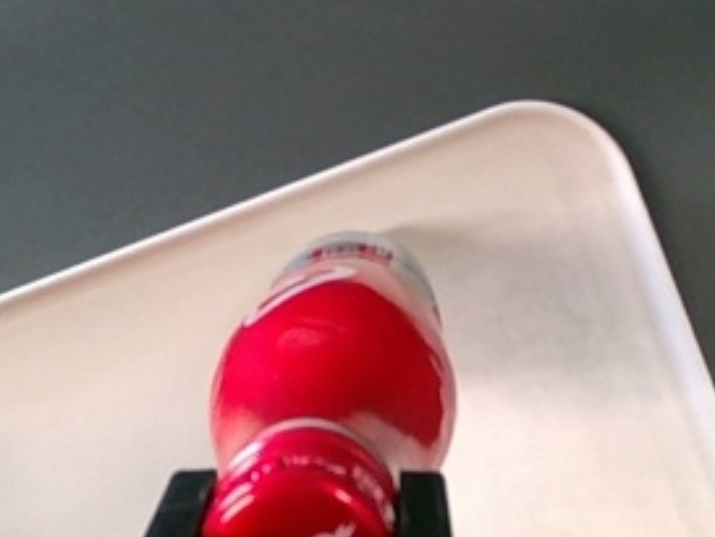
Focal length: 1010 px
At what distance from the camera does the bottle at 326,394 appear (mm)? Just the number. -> 177
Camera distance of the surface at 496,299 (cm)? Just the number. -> 33.7
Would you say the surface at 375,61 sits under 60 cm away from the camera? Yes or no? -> yes
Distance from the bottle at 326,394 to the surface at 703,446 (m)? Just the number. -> 0.198
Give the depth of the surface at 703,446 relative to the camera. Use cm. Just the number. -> 33.2
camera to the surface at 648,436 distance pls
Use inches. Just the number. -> 13.2
